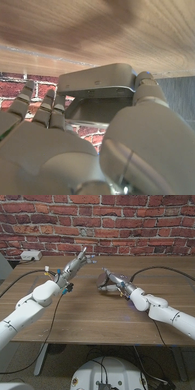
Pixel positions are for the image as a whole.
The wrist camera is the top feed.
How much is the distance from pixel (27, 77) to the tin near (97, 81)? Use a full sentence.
Going straight from pixel (27, 77) to the tin near (97, 81) covers 430mm.

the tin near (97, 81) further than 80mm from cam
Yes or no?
yes

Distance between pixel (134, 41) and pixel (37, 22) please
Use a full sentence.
The actual distance between pixel (134, 41) and pixel (37, 22) is close to 140mm.

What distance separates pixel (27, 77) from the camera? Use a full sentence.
The estimated depth of pixel (27, 77) from the camera is 443mm.

